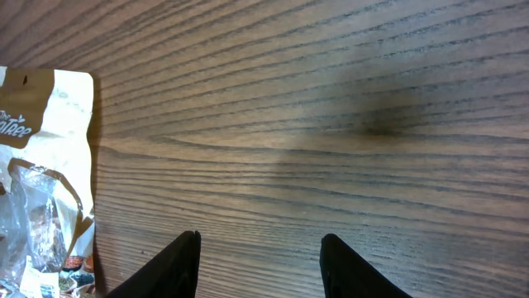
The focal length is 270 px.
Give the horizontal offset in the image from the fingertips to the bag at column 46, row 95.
Left by 6.6 in.
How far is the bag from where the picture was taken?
8.1 in.
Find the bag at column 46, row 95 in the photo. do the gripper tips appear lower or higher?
Lower.
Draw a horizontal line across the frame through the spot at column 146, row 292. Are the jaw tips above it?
Yes.
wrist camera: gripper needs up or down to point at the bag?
Up.
